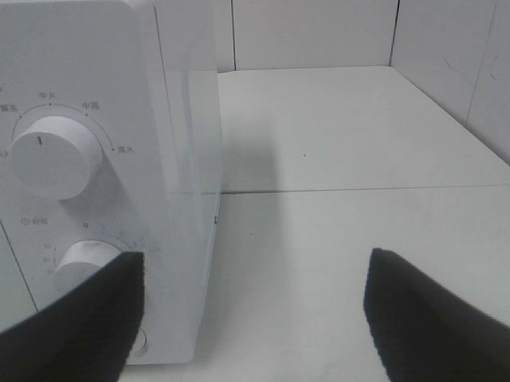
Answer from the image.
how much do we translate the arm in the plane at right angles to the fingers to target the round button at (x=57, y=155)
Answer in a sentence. I'd say 8.8 centimetres to the left and 1.6 centimetres up.
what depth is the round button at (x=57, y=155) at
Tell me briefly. Roughly 18.1 centimetres from the viewpoint.
